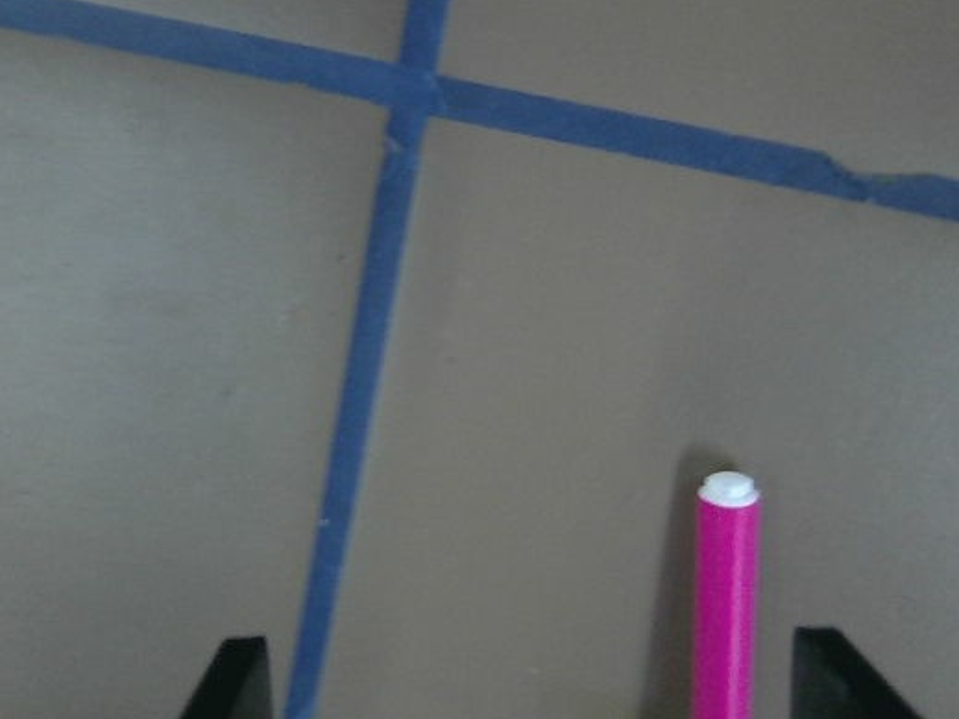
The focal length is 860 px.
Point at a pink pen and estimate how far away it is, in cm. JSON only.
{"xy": [727, 507], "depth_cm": 22.8}
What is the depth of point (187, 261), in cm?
23.3
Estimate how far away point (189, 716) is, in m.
0.119
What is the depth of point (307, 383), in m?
0.241
